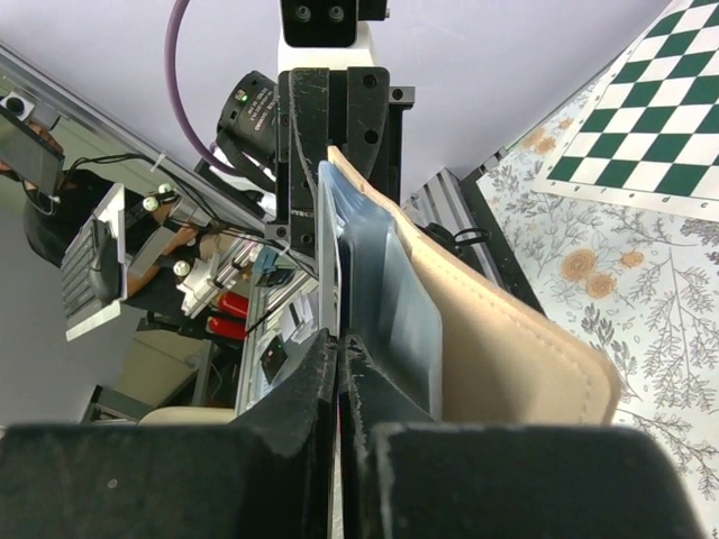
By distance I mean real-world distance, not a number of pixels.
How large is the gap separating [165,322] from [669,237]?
63.65 inches

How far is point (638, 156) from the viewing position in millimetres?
546

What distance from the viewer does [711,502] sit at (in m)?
0.343

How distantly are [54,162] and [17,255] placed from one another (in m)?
1.994

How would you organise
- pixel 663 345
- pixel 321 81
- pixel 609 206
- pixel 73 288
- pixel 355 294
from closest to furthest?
1. pixel 355 294
2. pixel 321 81
3. pixel 663 345
4. pixel 609 206
5. pixel 73 288

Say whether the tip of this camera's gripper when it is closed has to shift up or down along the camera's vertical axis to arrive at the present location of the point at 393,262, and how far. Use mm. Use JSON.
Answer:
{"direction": "up", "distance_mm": 22}

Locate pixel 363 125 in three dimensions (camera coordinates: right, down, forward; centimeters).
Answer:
(0.2, -7.4, 24.9)

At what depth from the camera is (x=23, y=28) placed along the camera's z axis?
64.2cm

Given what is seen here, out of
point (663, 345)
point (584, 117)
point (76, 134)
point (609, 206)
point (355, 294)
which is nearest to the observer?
point (355, 294)

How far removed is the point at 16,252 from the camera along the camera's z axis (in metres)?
2.196

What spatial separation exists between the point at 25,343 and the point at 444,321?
237.9 cm

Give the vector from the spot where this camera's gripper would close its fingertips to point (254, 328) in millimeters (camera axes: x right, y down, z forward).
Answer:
(-233, 114, 943)

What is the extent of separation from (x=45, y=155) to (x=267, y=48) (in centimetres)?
32.9

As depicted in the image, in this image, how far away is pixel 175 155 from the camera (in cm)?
77.3

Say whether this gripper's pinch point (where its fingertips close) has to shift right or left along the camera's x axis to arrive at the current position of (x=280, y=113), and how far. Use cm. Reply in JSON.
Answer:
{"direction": "left", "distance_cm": 3.7}

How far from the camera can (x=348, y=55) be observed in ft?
0.916

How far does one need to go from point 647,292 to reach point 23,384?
2.215 metres

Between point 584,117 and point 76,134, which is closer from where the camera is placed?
point 584,117

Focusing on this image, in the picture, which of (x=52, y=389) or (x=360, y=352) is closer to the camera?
(x=360, y=352)

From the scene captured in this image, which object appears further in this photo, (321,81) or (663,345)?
(663,345)

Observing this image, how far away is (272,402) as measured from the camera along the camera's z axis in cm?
8.6

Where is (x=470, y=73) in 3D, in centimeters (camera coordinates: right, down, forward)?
(16.7, -29.7, 74.4)

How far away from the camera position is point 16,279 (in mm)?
2118

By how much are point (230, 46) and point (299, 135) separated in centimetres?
52.2

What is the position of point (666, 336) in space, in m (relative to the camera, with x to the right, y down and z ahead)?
(0.264, 0.058, 0.424)

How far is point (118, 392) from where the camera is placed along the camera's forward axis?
2169 mm

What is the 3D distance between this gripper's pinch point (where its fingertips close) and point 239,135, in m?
0.237
